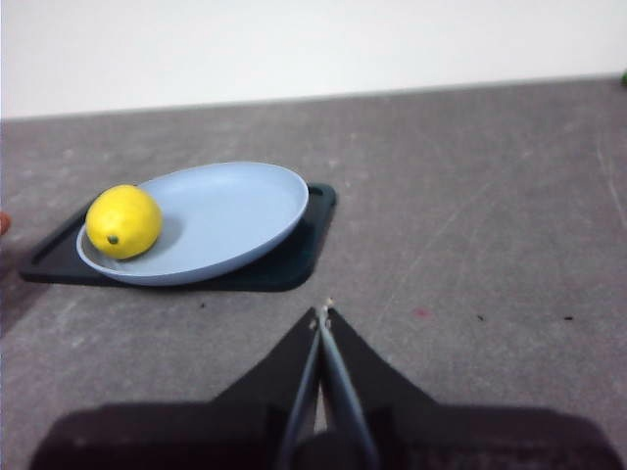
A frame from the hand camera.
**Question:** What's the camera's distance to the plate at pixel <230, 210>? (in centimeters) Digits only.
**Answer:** 42.6

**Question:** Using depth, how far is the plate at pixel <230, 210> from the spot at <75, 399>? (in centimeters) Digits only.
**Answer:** 20.8

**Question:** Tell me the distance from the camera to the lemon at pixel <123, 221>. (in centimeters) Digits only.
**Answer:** 34.8

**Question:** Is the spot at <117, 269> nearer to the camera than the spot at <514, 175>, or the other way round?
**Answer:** spot at <117, 269>

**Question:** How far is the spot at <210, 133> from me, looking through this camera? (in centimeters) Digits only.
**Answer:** 66.3

